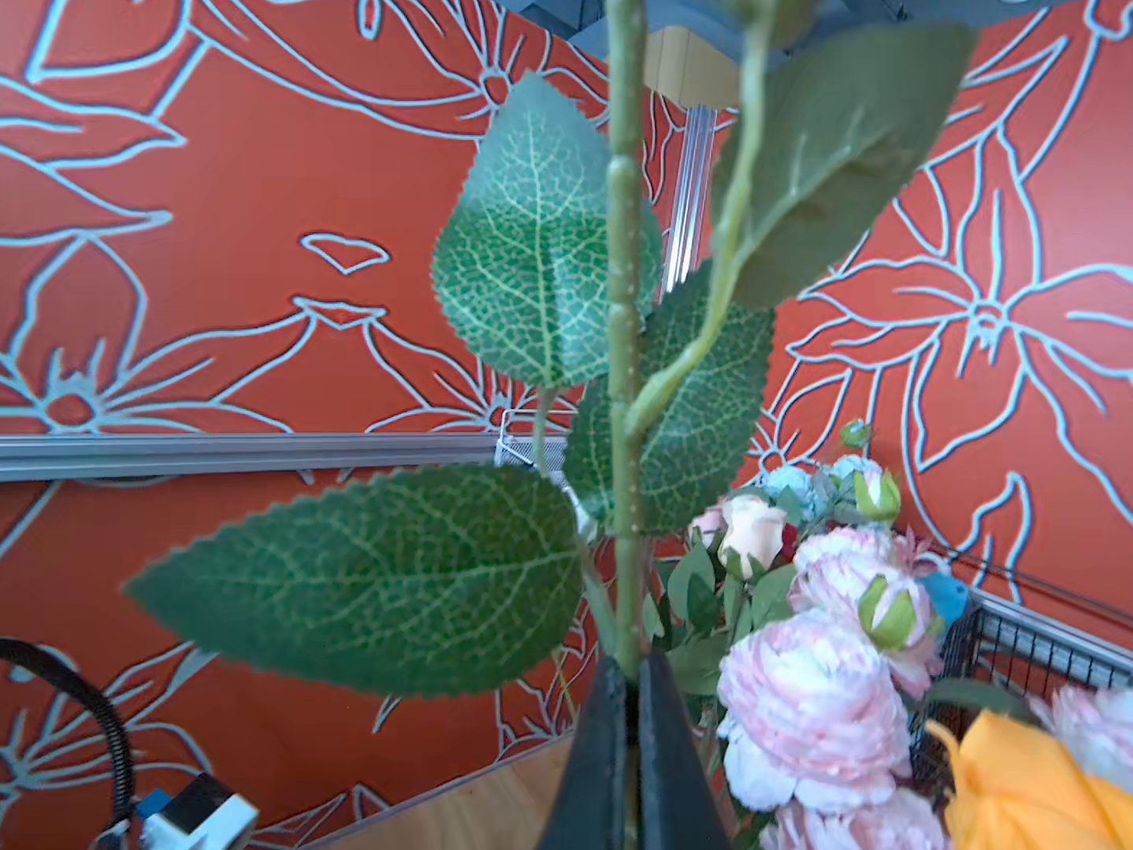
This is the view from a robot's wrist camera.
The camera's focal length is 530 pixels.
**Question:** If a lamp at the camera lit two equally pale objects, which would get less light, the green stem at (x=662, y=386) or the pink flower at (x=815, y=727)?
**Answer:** the pink flower

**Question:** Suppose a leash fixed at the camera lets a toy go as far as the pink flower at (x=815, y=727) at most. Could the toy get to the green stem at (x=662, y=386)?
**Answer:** yes

